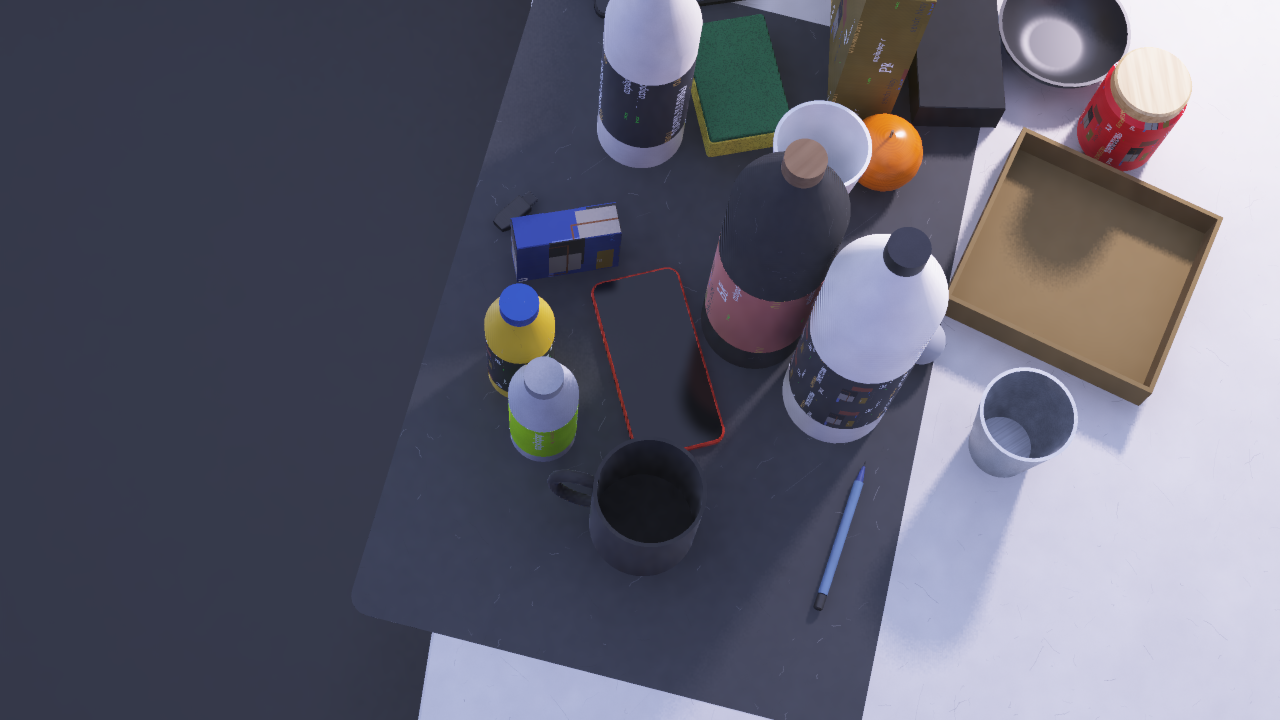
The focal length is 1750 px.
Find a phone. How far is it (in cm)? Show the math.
Location: (657, 359)
Edge pixels: (613, 375), (701, 351)
Apparent span = √((701 - 613)² + (375 - 351)²) = 91 px
Real span ≈ 7.6 cm
Distance from the camera = focal length × real span / apparent span = 1750 × 7.6 / 91 = 146.2 cm
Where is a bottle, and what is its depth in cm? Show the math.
Location: (517, 333)
Edge pixels: (486, 342), (554, 337)
Apparent span = √((554 - 486)² + (342 - 337)²) = 68 px
Real span ≈ 5.2 cm
Distance from the camera = focal length × real span / apparent span = 1750 × 5.2 / 68 = 133.8 cm
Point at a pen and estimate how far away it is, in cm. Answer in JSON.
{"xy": [839, 541], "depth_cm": 141.1}
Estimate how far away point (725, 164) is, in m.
1.525
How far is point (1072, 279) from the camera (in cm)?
150.4
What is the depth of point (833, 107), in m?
1.427
